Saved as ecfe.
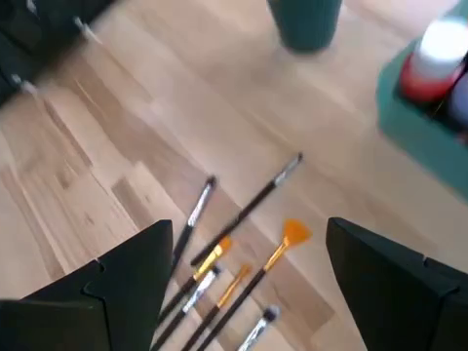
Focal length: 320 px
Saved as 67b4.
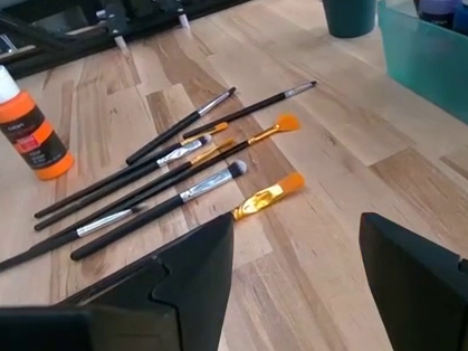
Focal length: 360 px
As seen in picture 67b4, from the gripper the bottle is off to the left.
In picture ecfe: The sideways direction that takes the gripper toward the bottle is right.
